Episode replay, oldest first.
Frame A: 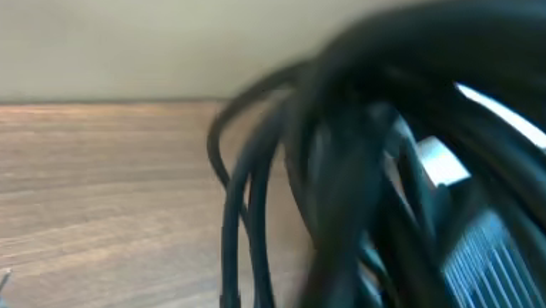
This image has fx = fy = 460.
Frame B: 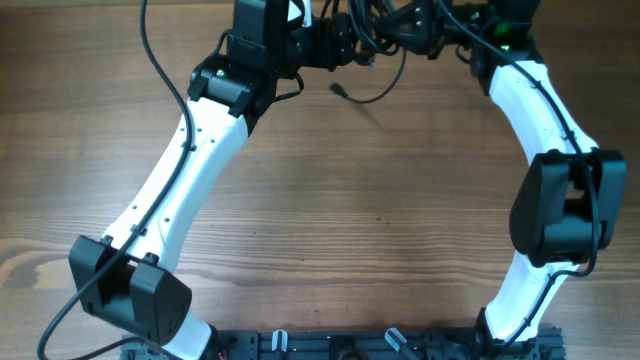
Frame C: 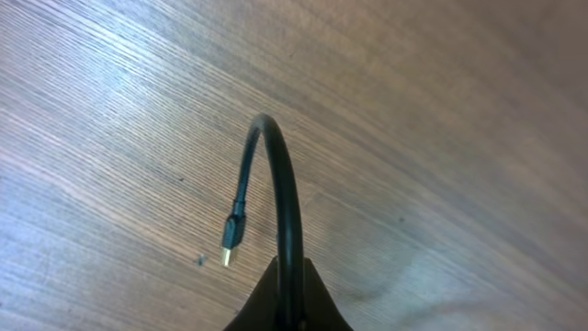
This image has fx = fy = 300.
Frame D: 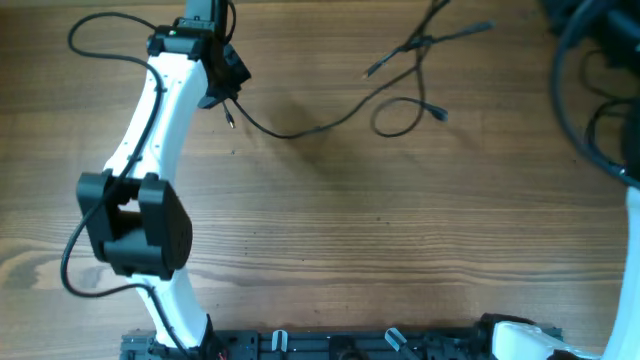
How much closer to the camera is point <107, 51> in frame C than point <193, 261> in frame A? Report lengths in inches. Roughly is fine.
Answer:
10
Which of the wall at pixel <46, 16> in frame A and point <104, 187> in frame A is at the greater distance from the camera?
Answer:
point <104, 187> in frame A
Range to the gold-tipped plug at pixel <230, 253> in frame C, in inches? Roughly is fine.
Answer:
9
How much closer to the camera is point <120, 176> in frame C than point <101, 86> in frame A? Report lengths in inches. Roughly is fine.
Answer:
11
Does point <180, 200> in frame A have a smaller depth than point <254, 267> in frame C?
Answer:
no
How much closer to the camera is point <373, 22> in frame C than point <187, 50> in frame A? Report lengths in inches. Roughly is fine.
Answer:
11
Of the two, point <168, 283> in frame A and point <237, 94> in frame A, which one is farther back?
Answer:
point <237, 94> in frame A
